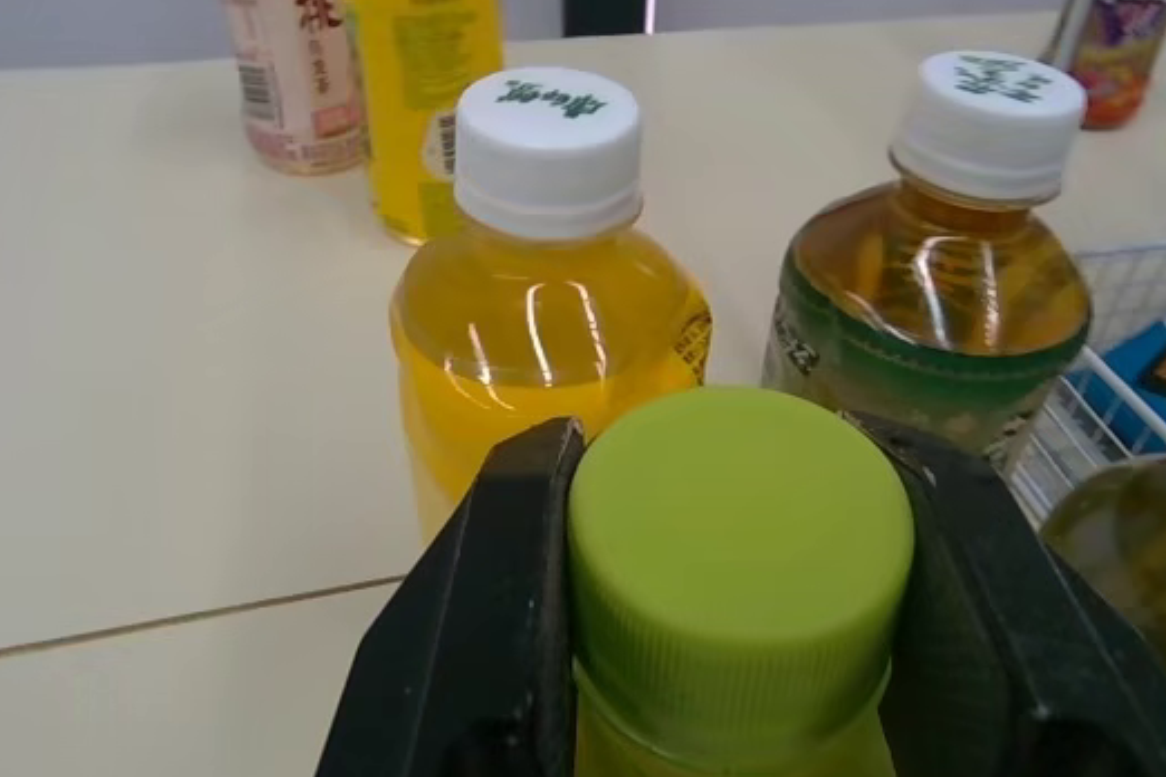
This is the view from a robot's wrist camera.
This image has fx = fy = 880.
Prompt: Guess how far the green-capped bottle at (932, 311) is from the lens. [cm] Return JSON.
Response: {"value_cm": 16.7}

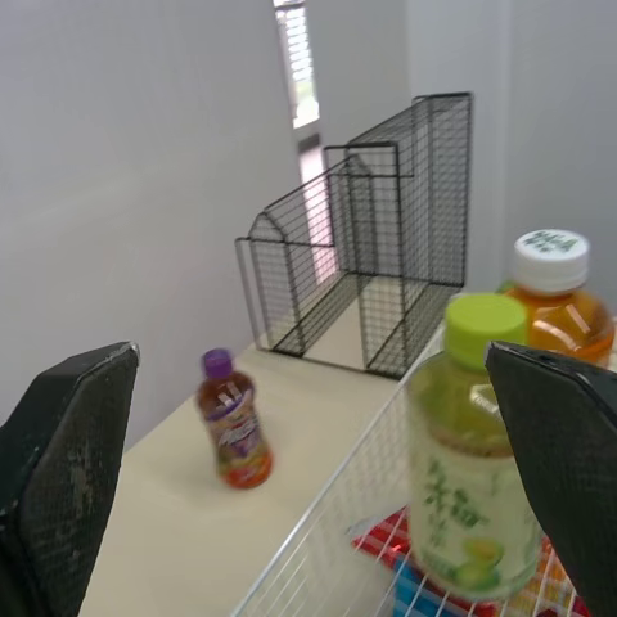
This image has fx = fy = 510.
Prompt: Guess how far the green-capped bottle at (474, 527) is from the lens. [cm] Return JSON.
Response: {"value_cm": 21.5}

